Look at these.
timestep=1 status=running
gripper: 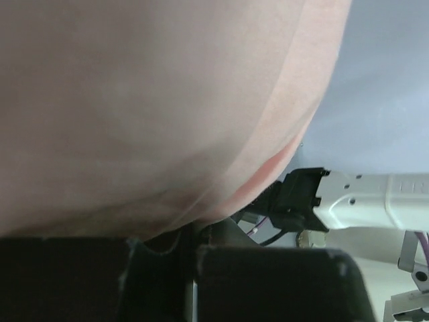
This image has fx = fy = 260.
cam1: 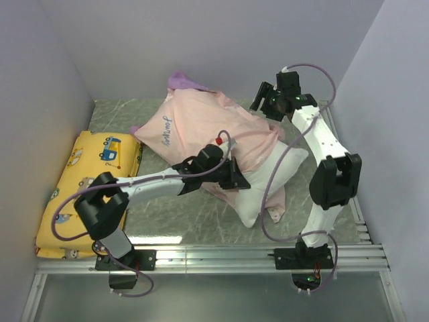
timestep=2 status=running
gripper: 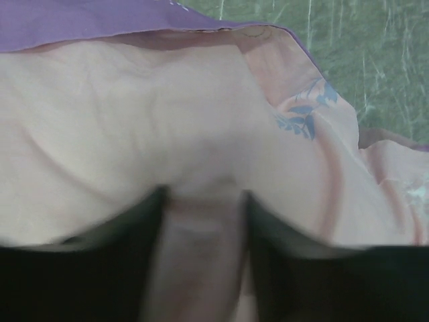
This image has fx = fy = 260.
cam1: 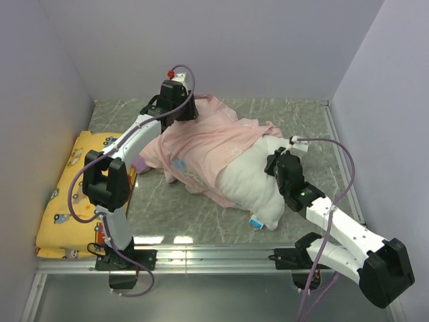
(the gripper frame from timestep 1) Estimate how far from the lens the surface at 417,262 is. 648 millimeters
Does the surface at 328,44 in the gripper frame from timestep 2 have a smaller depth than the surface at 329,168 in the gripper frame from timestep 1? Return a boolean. true
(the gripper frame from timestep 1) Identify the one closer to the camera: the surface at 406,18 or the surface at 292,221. the surface at 292,221
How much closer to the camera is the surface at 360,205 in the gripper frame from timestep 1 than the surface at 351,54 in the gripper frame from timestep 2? 143 millimeters
